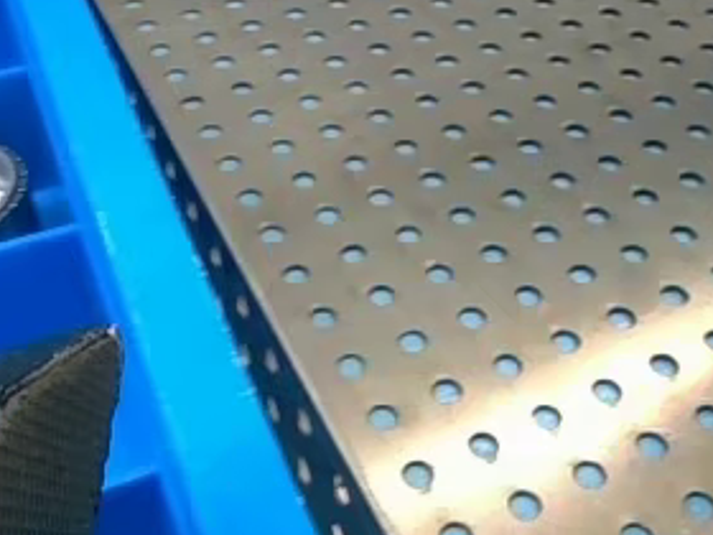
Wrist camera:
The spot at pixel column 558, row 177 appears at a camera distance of 26.4 cm.
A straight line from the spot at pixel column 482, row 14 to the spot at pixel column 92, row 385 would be 24.3 cm long.
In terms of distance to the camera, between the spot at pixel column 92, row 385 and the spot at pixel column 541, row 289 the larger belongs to the spot at pixel column 541, row 289.
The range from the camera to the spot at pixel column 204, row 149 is 26.3 cm.
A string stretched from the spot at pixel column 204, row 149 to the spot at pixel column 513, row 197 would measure 8.1 cm.
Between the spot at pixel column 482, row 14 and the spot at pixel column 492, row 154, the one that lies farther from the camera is the spot at pixel column 482, row 14.
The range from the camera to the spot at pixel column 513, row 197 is 26.0 cm.
